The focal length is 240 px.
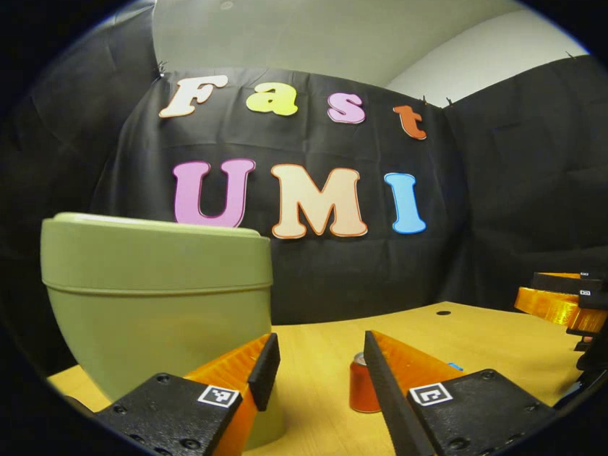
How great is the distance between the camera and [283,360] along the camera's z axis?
416 millimetres

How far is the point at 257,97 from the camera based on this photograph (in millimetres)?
844

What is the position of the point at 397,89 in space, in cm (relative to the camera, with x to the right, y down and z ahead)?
(83.9, -147.8, 166.1)

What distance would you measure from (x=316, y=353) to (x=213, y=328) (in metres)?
0.40

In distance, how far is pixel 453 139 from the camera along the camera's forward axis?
974mm

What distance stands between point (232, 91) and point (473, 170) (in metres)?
1.16

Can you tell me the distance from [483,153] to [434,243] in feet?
1.81

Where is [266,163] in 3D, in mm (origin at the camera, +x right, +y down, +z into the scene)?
(-134, -255, 776)

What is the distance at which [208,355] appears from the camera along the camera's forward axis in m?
0.14

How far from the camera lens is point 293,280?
72.3 cm

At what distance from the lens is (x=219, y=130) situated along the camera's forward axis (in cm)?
76.7

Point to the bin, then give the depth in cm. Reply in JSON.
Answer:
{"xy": [157, 291], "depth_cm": 12.3}

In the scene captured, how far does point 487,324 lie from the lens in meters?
0.44

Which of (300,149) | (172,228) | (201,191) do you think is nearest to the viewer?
(172,228)

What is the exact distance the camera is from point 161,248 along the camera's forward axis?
12.6cm

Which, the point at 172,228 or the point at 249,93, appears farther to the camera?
the point at 249,93

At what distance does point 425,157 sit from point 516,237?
0.59 meters

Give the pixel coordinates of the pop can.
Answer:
[360, 392]
